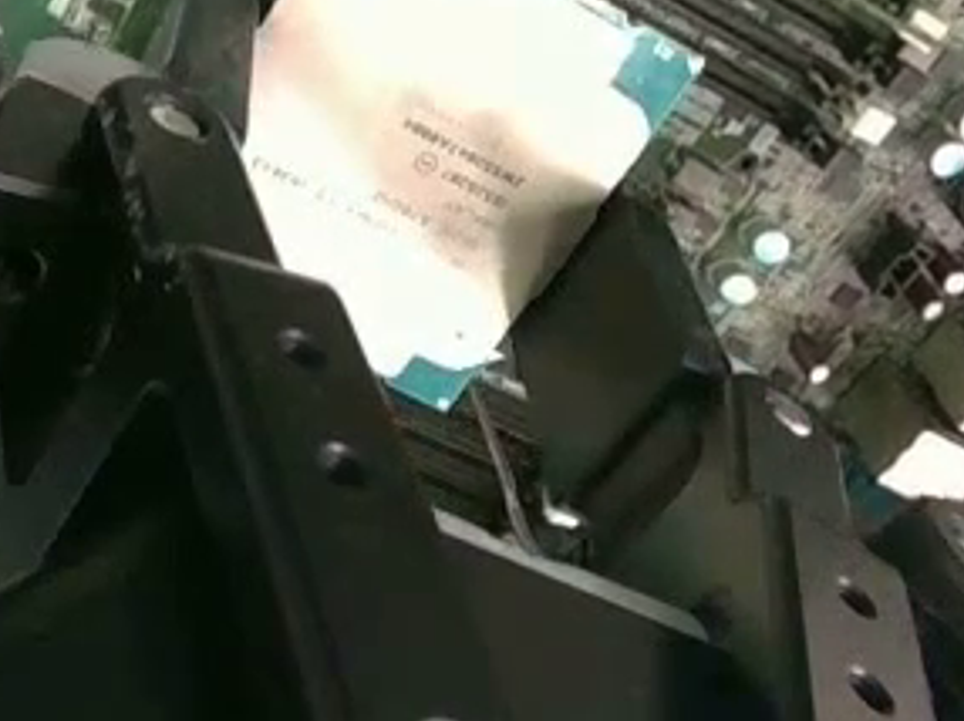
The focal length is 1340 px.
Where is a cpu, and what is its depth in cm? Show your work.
Pixel: (436, 156)
Endpoints: (253, 50), (579, 241)
Span in pixels = √((579 - 253)² + (241 - 50)²) = 378 px
Real span ≈ 4.2 cm
Distance from the camera = focal length × real span / span in pixels = 1340 × 4.2 / 378 = 14.9 cm
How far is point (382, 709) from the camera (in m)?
0.063
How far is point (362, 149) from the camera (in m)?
0.144
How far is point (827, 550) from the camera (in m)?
0.098
